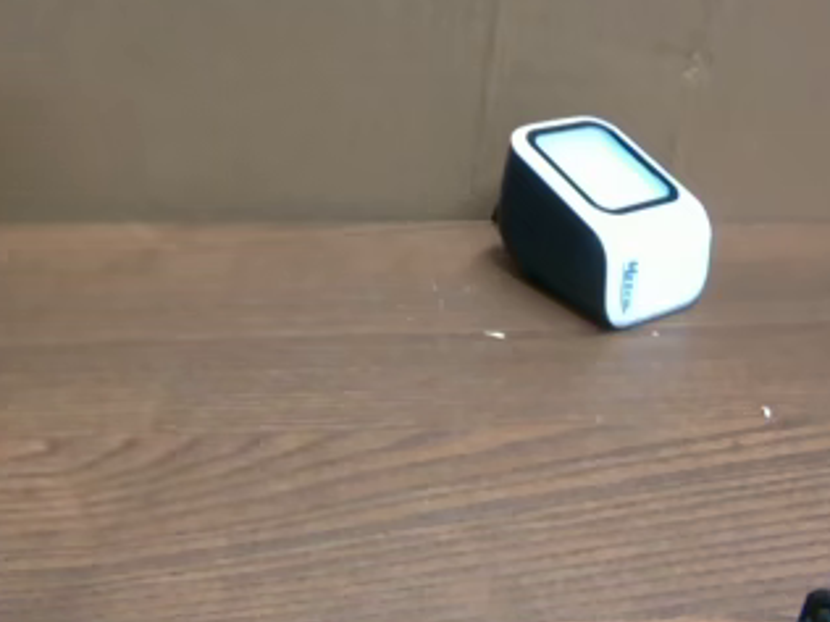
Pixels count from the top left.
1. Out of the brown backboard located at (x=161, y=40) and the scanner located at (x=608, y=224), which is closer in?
scanner
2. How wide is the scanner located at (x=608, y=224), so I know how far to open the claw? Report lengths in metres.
0.144
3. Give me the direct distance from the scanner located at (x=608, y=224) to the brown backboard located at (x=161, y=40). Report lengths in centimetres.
31.2
